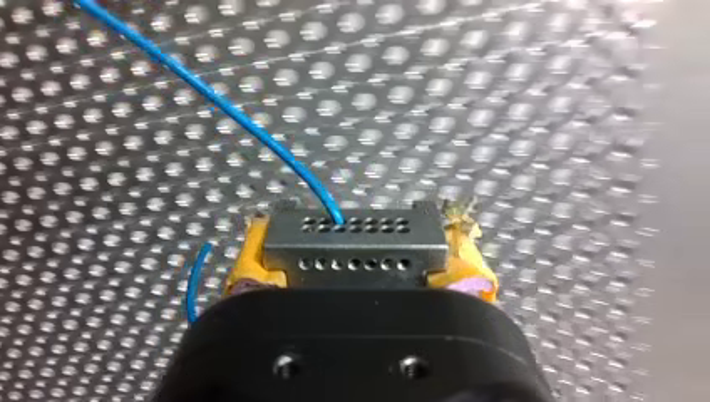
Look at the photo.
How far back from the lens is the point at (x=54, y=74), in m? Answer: about 0.293 metres
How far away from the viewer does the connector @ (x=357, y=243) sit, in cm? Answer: about 11.9 centimetres
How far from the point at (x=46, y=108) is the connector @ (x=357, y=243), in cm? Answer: about 26.9 centimetres
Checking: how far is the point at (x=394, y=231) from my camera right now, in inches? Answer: about 4.8 inches
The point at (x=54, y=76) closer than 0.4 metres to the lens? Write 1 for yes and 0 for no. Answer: 1
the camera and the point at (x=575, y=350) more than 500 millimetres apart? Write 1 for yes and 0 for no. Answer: 0
